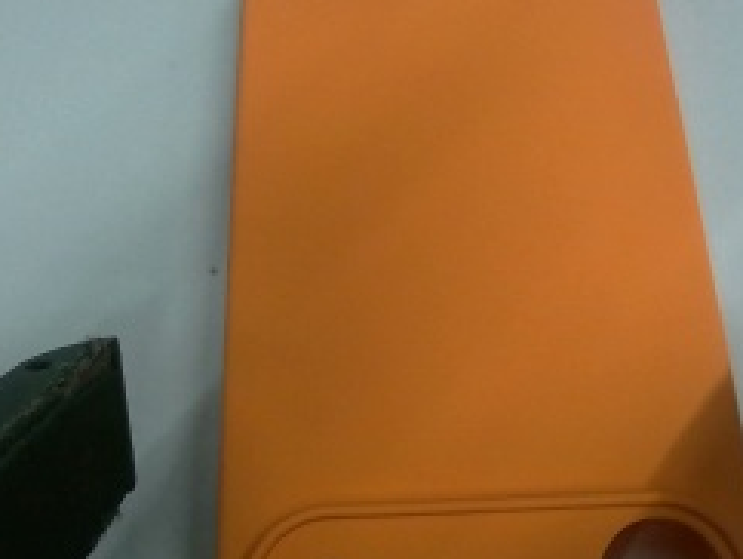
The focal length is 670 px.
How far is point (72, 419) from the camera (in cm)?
7.3
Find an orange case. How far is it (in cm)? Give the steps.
Location: (480, 397)
Edge pixels: (228, 319), (719, 319)
Size in pixels = 719 − 228 = 491 px
Actual size ≈ 7.5 cm
Depth = focal length × actual size ÷ size in pixels = 670 × 7.5 ÷ 491 = 10.2 cm
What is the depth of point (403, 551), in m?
0.090
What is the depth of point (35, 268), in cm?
11.8
